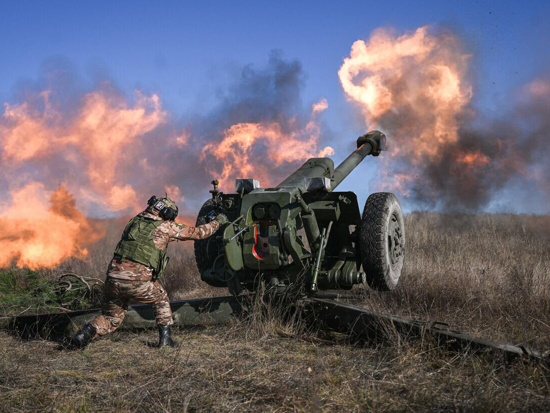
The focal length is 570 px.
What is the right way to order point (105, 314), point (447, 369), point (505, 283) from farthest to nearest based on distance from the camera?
1. point (505, 283)
2. point (105, 314)
3. point (447, 369)

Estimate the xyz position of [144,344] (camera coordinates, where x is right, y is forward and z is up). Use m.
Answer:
(-1.45, 6.34, -1.53)

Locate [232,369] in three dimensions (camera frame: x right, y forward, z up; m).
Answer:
(-0.36, 4.76, -1.35)

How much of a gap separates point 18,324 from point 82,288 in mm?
1798

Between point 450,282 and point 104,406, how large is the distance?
536 centimetres

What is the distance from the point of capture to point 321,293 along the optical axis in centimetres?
870

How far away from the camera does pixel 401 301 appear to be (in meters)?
7.80

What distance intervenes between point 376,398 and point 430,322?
61.4 inches

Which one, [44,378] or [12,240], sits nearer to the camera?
[44,378]

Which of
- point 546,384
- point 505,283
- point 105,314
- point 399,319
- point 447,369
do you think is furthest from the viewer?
point 505,283

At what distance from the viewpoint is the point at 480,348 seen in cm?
464

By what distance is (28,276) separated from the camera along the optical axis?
9193mm

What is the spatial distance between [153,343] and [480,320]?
3579 millimetres

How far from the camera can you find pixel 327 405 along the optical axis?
375 cm

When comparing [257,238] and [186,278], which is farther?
[186,278]

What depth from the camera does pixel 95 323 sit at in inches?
244

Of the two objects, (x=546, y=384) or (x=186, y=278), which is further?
(x=186, y=278)

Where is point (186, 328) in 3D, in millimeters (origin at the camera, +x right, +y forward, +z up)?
(-1116, 7209, -1534)

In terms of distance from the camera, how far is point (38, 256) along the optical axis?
10810 mm

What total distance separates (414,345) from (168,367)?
2169 mm

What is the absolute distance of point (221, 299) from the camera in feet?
22.5

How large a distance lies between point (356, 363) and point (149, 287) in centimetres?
262

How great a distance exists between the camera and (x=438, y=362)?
4.76 metres
